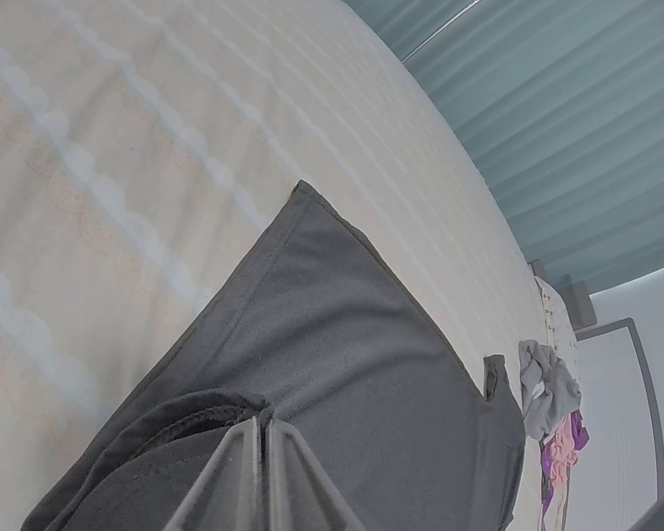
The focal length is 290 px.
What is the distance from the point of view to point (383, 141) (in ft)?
1.483

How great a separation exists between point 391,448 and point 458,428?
14.0 centimetres

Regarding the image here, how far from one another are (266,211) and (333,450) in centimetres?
17.1

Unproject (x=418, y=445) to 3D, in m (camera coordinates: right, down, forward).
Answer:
(0.085, 0.159, 0.241)

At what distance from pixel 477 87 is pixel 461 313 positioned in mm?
1329

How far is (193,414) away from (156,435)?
0.019 meters

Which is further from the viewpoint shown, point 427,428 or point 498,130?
point 498,130

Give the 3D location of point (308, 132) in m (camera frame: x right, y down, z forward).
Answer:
(-0.021, -0.140, 0.298)

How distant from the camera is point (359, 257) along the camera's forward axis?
26.0 cm

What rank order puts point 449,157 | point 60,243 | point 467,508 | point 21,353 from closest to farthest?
point 21,353 < point 60,243 < point 467,508 < point 449,157

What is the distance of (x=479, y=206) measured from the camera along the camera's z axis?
0.864 meters

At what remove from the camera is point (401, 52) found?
1254 mm

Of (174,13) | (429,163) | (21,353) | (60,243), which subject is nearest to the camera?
(21,353)

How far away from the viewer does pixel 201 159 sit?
7.20 inches

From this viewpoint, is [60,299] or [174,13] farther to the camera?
[174,13]

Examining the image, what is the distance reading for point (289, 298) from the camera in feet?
0.618

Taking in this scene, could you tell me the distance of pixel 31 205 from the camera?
0.095m

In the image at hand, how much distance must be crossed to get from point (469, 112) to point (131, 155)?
5.190 ft

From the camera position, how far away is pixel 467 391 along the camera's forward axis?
1.141 ft

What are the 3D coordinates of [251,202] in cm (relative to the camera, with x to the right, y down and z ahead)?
(-5.6, -4.6, 20.3)

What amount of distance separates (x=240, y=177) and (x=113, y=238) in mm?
105

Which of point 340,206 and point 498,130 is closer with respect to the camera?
point 340,206

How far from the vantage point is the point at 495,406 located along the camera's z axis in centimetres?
40.6
